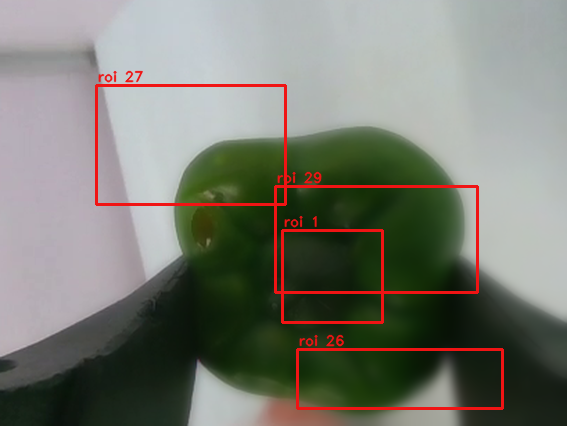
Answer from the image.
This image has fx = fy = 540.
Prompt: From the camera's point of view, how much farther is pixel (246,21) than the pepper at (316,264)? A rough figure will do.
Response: Approximately 43 centimeters.

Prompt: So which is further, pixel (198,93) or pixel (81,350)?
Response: Pixel (198,93).

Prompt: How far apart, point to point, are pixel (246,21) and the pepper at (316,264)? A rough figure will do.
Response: Approximately 47 centimeters.

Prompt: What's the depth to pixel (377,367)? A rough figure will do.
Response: Approximately 12 centimeters.

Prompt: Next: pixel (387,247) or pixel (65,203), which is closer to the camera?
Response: Pixel (387,247).

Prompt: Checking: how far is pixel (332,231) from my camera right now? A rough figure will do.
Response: Approximately 12 centimeters.

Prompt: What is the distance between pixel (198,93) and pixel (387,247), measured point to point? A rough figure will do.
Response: Approximately 57 centimeters.

